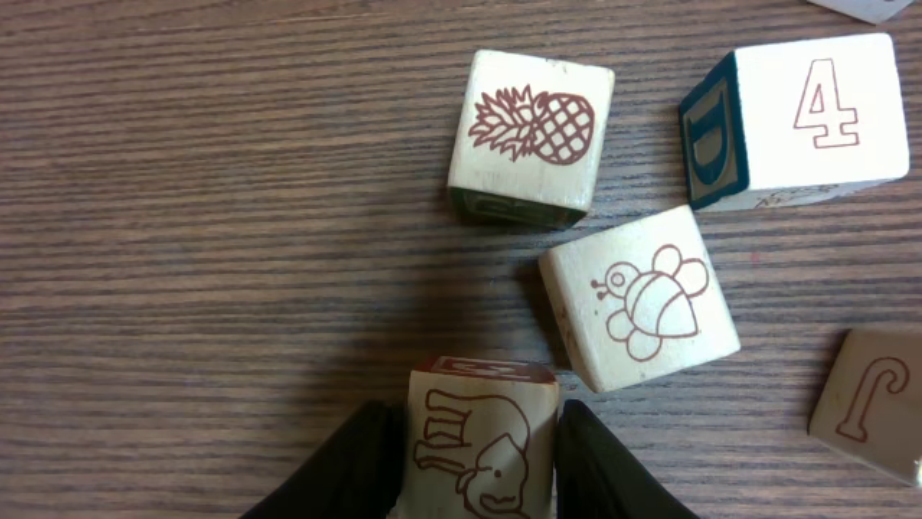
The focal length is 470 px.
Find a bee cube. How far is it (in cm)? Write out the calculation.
Position in the image: (643, 300)
Endpoints: (614, 228), (662, 375)
Apparent span = sqrt((662 - 614)**2 + (375 - 228)**2) = 155 px
True span ~ 3.0 cm
Depth = focal length * true span / apparent span = 470 * 3.0 / 155 = 9.1 cm
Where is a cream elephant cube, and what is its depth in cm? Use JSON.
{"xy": [483, 454], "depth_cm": 8.5}
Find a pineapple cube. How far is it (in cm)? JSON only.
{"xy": [529, 137], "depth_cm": 9.7}
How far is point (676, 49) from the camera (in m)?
0.126
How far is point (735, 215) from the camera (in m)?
0.121
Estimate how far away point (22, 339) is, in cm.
13.4
